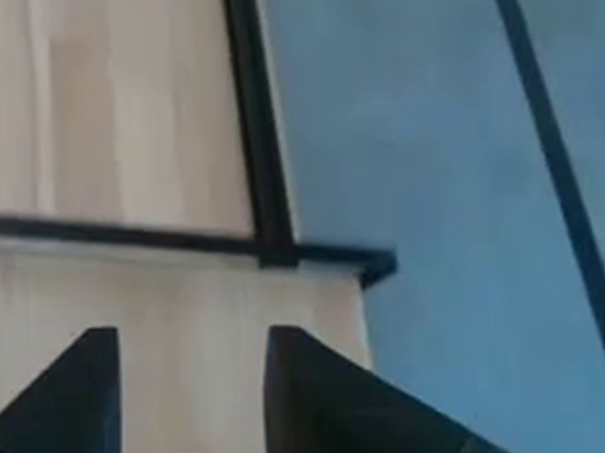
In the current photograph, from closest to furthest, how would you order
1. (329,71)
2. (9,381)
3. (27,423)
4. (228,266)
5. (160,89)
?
(27,423), (9,381), (228,266), (160,89), (329,71)

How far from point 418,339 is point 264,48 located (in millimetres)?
1150

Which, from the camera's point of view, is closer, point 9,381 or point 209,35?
point 9,381

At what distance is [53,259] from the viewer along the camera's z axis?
377 mm

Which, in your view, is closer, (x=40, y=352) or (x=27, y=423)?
(x=27, y=423)

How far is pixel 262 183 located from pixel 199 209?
51 mm

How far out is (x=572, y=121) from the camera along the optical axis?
223.5cm

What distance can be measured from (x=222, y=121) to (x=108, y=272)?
10.96 inches

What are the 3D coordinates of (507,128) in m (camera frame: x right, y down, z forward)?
(0.453, -0.226, 2.115)

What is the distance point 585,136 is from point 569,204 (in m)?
0.217

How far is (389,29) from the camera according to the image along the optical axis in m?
2.071

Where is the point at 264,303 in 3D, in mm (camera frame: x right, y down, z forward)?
(-20, 38, 422)

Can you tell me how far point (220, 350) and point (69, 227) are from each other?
3.79 inches

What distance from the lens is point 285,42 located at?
189.7 centimetres

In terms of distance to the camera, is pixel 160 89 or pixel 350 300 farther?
pixel 160 89

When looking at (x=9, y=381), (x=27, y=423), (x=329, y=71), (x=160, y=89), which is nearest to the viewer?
(x=27, y=423)

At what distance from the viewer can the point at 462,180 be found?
1979 mm

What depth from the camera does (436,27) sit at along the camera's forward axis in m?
2.152

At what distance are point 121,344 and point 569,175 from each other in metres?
1.904

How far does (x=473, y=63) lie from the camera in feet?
7.075

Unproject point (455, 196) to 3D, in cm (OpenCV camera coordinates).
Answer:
(31.3, -6.5, 194.8)

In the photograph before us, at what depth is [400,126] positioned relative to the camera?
1958 millimetres

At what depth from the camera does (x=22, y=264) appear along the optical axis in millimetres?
369
